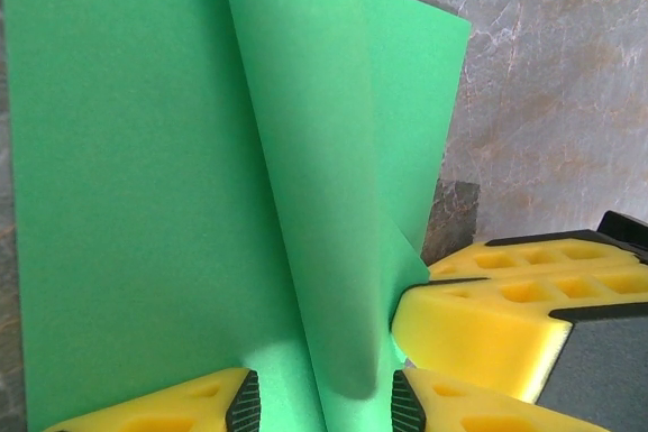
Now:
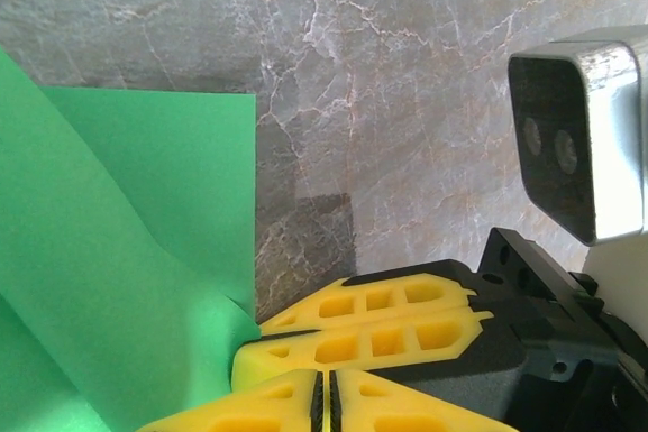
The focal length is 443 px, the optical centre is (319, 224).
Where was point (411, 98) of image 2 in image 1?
[559, 45]
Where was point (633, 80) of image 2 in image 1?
out of view
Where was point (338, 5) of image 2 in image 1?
out of view
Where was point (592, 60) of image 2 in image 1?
out of view
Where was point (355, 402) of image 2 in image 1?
moved
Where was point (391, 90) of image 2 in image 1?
[546, 32]
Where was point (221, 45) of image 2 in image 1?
out of view
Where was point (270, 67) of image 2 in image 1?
out of view
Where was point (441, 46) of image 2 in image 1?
out of view
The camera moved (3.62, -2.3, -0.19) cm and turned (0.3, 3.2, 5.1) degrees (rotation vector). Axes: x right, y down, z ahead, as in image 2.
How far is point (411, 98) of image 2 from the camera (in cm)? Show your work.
In image 1: (559, 45)
Lens distortion: small
Corrected for the turn = (559, 45) rotated by (-0.3, -3.2, -5.1) degrees = (511, 34)
Shift in x = 511 - 411 = 100 px
Pixels from centre = 511 - 319 = 192 px
Depth = (focal length * move right - pixels from centre * move ahead) / shift = (443 * 3.62 - 192 * (-0.19)) / 100 = (1603.66 - (-36.48)) / 100 = 1640.14 / 100 = 16.4 cm
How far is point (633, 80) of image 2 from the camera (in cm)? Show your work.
In image 1: out of view, so can't triangulate
Depth by eye ≈ 7.9 cm
